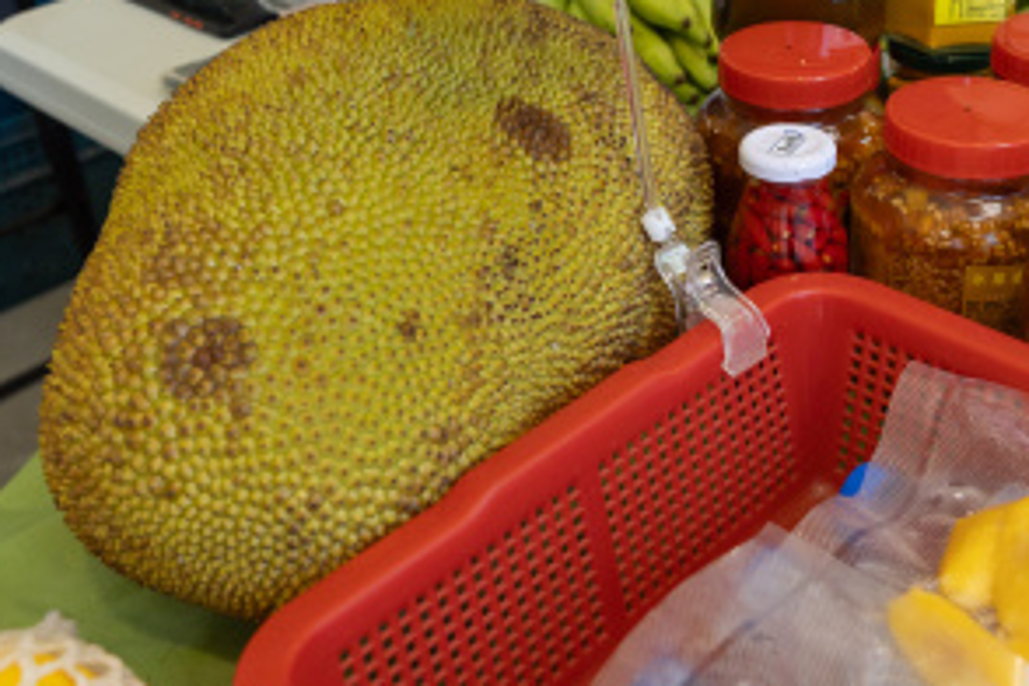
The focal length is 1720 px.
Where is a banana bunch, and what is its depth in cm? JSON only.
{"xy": [652, 8], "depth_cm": 109.5}
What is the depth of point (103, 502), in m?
0.678
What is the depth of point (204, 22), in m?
1.173
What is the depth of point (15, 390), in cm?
175.5
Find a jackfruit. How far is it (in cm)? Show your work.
Pixel: (355, 285)
Endpoints: (75, 530), (614, 54)
Apparent size = √((614 - 75)² + (530 - 54)²) = 719 px
True size ≈ 29.3 cm
Distance from the camera = focal length × true size / apparent size = 1720 × 29.3 / 719 = 70.1 cm
